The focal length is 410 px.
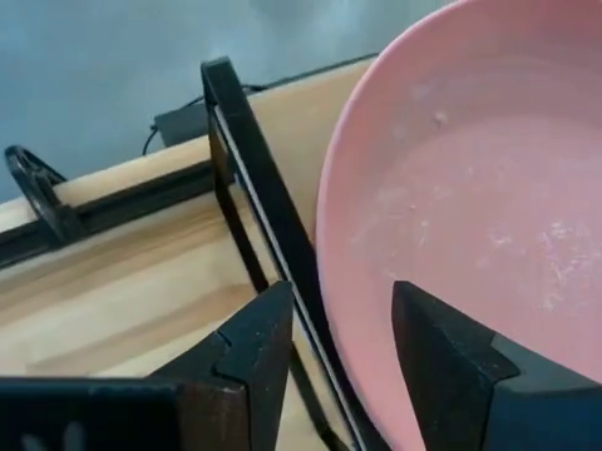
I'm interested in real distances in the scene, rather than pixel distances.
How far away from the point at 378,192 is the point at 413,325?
0.081 m

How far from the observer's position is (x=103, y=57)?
1.216 m

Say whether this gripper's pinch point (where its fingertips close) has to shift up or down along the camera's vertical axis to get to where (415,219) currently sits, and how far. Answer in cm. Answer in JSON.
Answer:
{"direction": "up", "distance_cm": 2.2}

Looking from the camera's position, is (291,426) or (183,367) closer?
(183,367)

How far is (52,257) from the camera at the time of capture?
296 millimetres

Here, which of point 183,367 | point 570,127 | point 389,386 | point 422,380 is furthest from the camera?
point 570,127

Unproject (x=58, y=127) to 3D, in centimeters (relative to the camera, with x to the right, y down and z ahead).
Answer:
(-68.1, -27.6, 115.1)

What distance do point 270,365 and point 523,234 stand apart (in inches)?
5.63

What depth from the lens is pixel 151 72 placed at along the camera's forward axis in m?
1.227

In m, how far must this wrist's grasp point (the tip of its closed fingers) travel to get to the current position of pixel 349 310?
0.036

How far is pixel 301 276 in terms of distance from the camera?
0.140 m

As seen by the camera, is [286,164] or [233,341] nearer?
[233,341]

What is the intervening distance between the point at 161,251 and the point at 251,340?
25.7 centimetres

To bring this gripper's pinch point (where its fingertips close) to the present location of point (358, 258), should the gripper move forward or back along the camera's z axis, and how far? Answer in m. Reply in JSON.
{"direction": "forward", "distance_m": 0.043}

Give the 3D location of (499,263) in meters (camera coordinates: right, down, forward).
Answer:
(0.083, 0.016, 0.167)

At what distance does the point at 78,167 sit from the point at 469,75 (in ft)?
3.895

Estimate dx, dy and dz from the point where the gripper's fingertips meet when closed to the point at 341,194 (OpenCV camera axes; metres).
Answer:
(0.002, -0.031, 0.043)

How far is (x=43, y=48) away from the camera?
1.192 m

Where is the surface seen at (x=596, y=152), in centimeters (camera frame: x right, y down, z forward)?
(13.4, -3.3, 18.0)

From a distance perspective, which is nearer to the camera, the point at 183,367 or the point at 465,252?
the point at 183,367

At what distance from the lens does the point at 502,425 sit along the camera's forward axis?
5.7cm

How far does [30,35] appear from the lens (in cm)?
119.3

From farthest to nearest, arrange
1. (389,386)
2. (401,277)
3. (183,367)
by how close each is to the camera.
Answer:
(401,277), (389,386), (183,367)

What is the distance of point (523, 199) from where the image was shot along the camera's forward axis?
0.174 m

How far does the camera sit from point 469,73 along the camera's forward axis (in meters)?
0.170

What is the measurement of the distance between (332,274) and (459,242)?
0.061m
